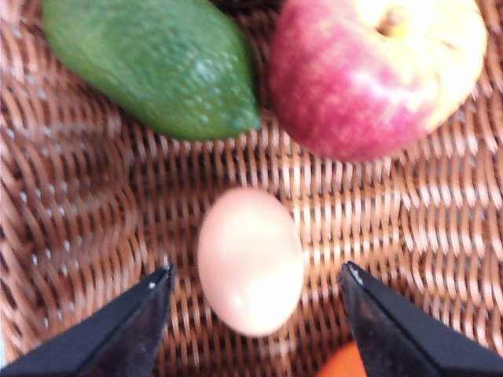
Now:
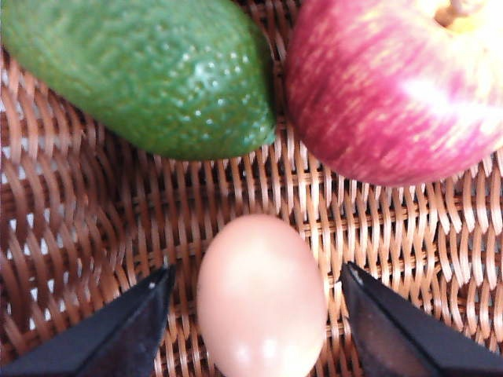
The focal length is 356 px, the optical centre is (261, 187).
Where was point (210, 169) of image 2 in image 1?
[208, 153]
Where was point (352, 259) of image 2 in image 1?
[329, 232]
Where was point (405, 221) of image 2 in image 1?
[373, 198]
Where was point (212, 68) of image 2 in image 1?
[210, 64]
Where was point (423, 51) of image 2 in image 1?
[361, 51]
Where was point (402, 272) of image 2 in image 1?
[372, 243]
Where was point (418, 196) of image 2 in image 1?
[384, 178]
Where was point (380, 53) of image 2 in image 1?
[331, 53]
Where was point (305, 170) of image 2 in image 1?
[288, 155]
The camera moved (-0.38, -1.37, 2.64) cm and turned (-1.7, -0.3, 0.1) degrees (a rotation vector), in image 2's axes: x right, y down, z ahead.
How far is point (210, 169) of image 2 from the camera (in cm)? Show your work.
Same point in image 1: (208, 153)
Lens distortion: small
With the camera's turn undone = (208, 153) rotated by (1.7, 0.3, -0.1) degrees = (210, 142)
Parallax in y = 142 - 169 = -27 px
Pixels from centre = 142 - 187 = -45 px
Depth = (focal length × move down - pixels from centre × move ahead) / parallax = (356 × (-1.37) - (-45) × 2.64) / (-27) = (-487.72 - (-118.8)) / (-27) = -368.92 / (-27) = 13.7 cm
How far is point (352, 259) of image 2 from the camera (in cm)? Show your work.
Same point in image 1: (329, 232)
Lens distortion: small
With the camera's turn undone = (329, 232) rotated by (1.7, 0.3, -0.1) degrees = (331, 221)
Parallax in y = 221 - 259 = -38 px
Pixels from centre = 221 - 187 = 34 px
Depth = (focal length × move down - pixels from centre × move ahead) / parallax = (356 × (-1.37) - 34 × 2.64) / (-38) = (-487.72 - 89.76) / (-38) = -577.48 / (-38) = 15.2 cm
